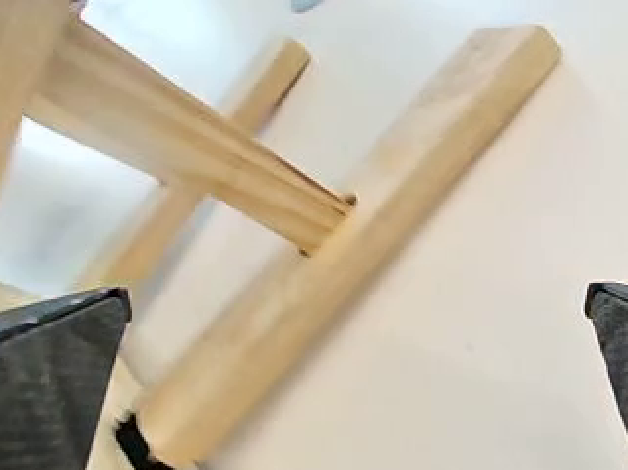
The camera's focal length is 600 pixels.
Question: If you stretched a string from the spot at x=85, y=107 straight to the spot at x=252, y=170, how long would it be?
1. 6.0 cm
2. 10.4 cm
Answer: 1

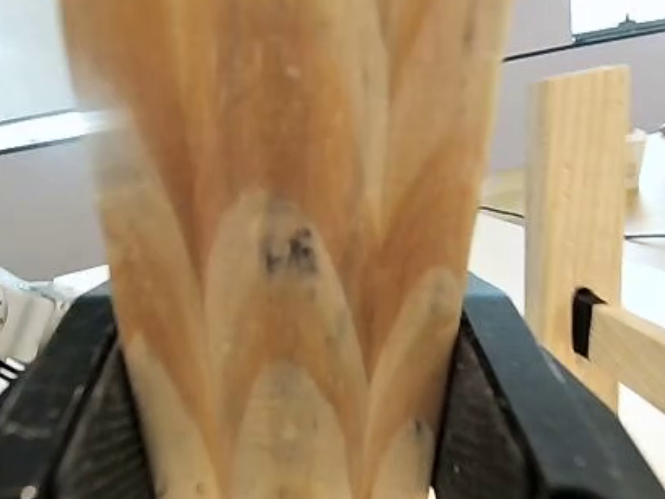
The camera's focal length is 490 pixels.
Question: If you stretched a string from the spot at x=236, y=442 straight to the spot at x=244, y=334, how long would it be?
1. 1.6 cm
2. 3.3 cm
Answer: 1

